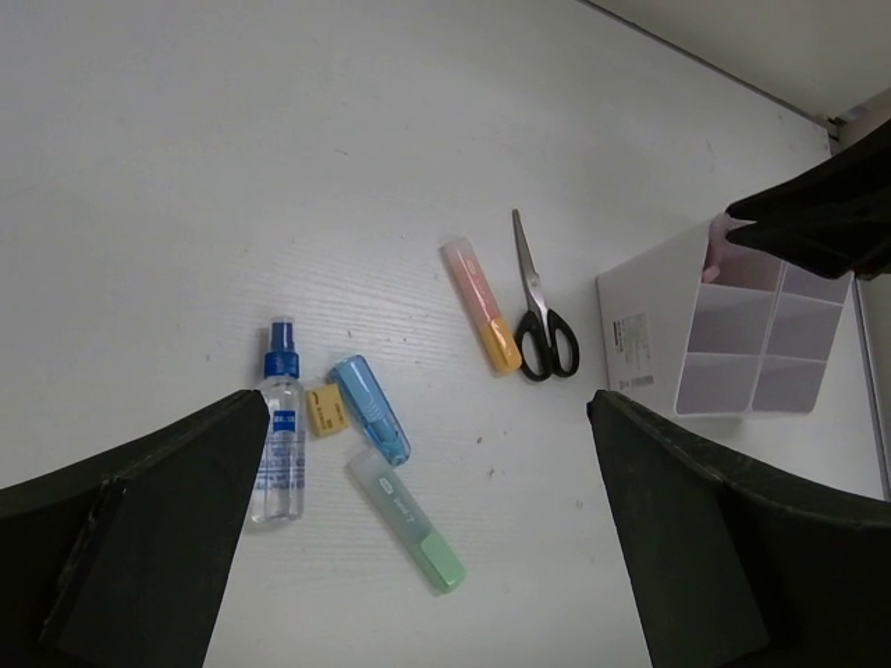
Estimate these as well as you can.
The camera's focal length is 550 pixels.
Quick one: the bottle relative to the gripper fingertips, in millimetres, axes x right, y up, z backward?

[-100, -81, -181]

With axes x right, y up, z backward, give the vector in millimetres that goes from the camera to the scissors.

[78, 16, -472]

